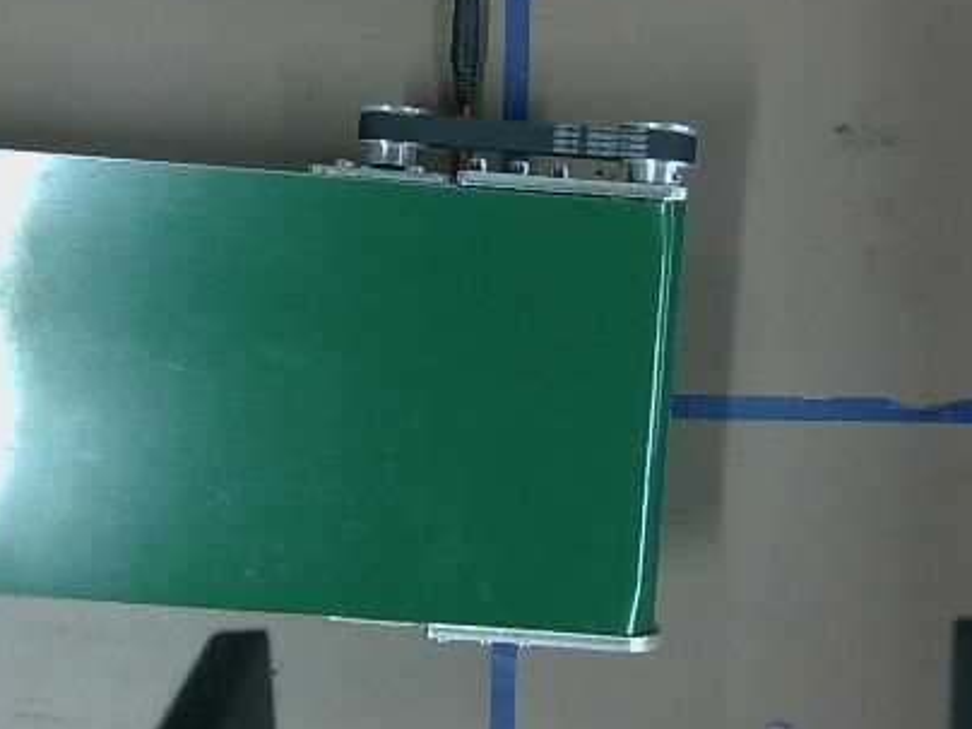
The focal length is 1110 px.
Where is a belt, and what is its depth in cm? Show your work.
Position in the image: (203, 390)
Opposite edges: (192, 602), (215, 167)
Apparent span = √((215 − 192)² + (602 − 167)²) = 436 px
Real span ≈ 15.0 cm
Distance from the camera = focal length × real span ÷ apparent span = 1110 × 15.0 ÷ 436 = 38.2 cm
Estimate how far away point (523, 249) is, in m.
0.383
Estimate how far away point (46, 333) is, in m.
0.382
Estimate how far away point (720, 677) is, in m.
0.456
